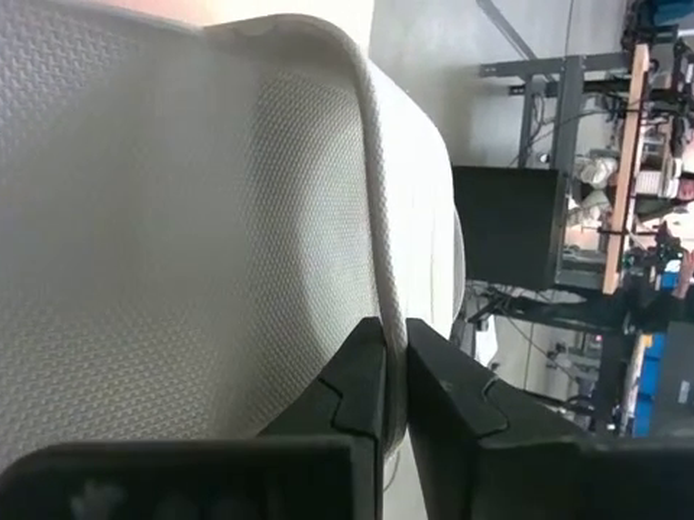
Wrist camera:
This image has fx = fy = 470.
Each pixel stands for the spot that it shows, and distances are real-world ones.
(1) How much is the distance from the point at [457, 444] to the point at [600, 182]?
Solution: 113.4 in
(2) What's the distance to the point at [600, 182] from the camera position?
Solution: 100.5 in
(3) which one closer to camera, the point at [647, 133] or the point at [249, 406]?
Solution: the point at [249, 406]
